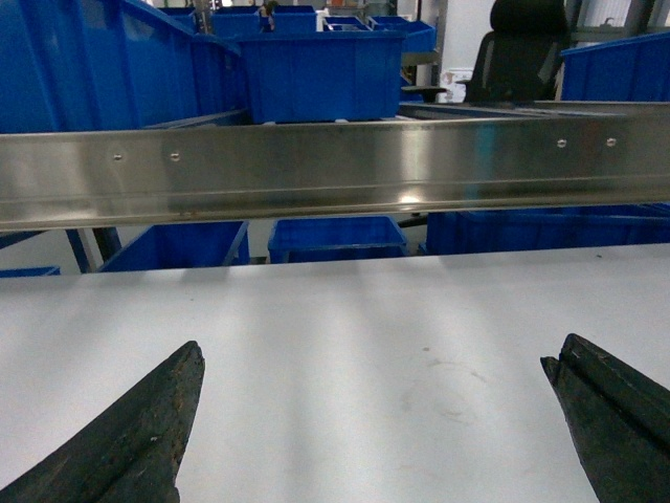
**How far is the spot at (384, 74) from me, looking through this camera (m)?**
0.874

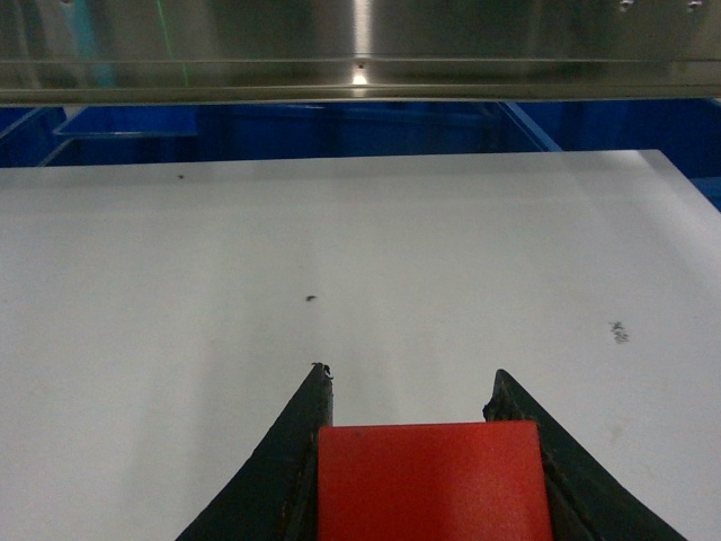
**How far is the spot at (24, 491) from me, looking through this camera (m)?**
0.238

